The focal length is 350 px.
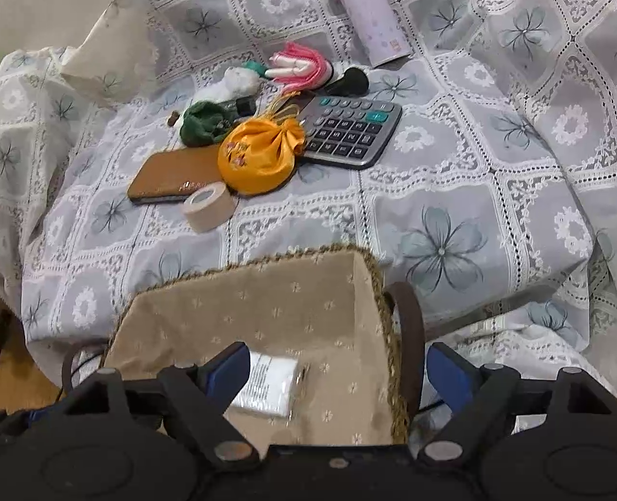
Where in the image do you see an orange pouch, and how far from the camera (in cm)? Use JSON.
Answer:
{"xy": [259, 160], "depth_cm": 33.0}

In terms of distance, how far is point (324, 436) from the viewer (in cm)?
25.9

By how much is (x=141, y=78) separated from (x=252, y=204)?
0.442m

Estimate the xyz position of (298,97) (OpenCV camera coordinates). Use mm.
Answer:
(-15, -192, 426)

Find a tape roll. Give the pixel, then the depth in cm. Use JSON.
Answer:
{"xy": [208, 206], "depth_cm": 31.8}

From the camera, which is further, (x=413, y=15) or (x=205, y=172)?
(x=413, y=15)

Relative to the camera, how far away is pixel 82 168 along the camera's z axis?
20.53 inches

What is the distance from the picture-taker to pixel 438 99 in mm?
366

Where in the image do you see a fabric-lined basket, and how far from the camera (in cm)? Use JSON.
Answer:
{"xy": [283, 258], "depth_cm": 29.4}

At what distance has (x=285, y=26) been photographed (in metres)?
0.471

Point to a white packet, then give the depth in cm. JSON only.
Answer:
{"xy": [268, 386], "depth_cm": 27.8}

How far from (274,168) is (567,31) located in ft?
1.029

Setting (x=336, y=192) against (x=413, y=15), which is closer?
(x=336, y=192)

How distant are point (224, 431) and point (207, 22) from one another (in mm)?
584

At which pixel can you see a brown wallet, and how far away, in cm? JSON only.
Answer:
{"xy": [172, 175], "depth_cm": 39.3}

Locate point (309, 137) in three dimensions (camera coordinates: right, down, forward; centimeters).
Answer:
(0.0, -12.1, 37.6)

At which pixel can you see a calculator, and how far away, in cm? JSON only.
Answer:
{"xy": [350, 129], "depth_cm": 36.9}

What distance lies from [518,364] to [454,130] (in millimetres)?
234

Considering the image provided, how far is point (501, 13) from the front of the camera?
1.060 feet

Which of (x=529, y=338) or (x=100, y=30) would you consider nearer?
(x=529, y=338)

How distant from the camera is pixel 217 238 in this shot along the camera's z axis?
0.326 meters

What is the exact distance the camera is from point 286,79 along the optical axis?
1.383 feet

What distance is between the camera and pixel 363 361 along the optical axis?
10.87 inches
